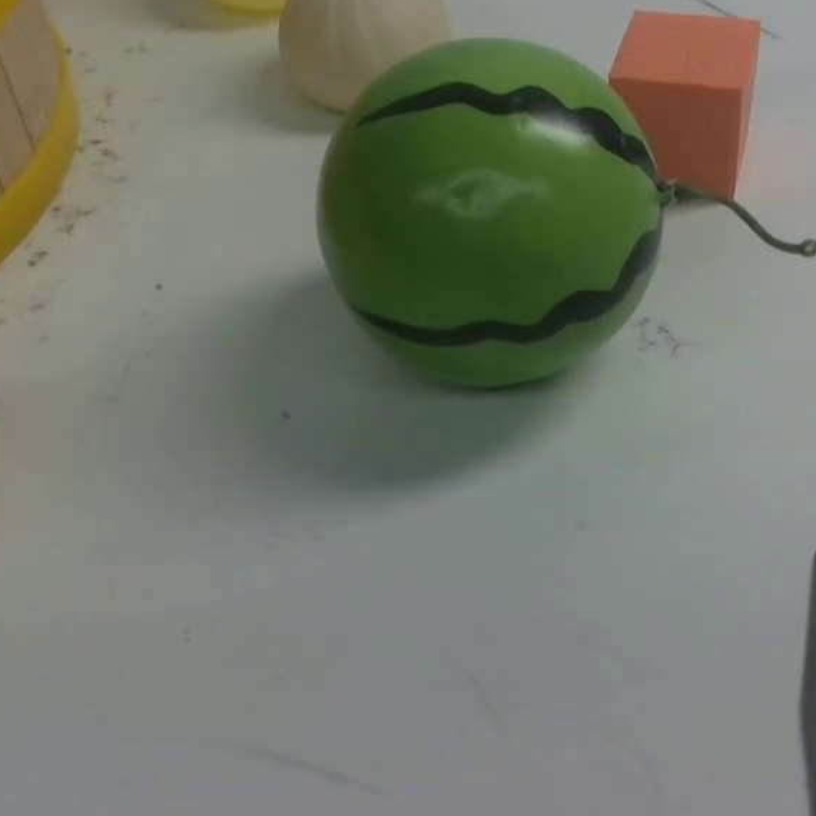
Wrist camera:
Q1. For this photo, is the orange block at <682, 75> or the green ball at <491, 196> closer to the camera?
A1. the green ball

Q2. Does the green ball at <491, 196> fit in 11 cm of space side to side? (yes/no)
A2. yes

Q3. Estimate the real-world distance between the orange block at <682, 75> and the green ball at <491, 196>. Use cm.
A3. 9.2 cm

